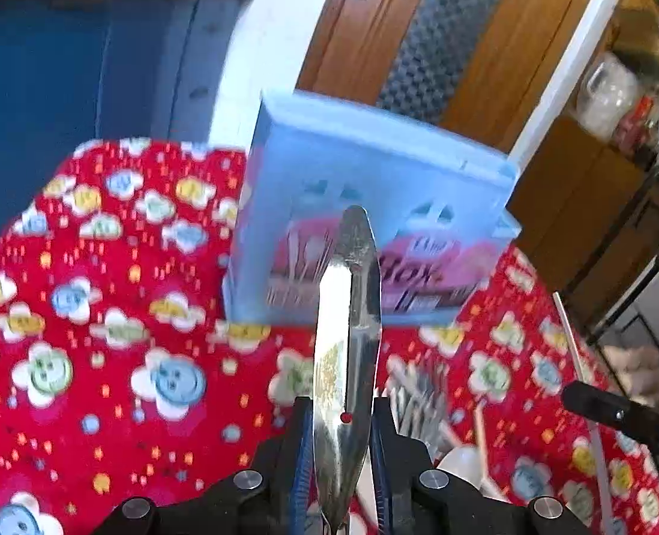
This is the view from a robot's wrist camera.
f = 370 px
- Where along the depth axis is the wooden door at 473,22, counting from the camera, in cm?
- 105.9cm or so.
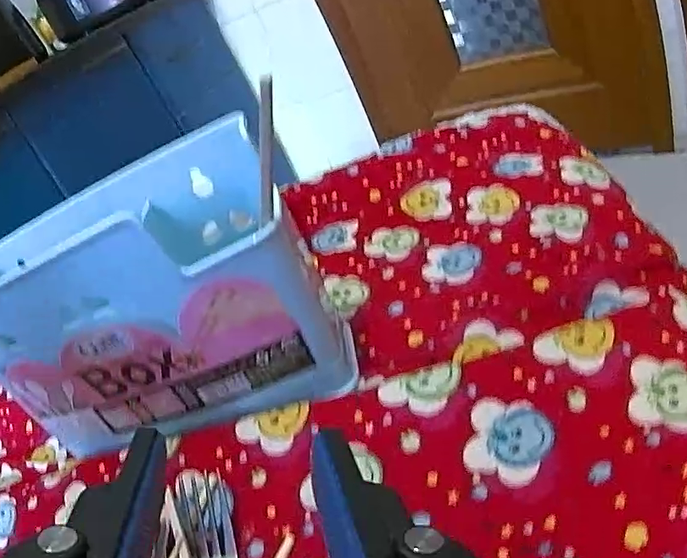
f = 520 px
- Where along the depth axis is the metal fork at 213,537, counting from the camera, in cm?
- 21.2cm or so.
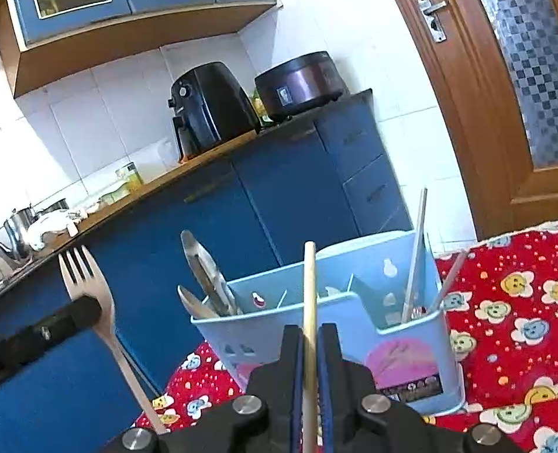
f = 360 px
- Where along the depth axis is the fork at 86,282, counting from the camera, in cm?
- 19.2cm or so.
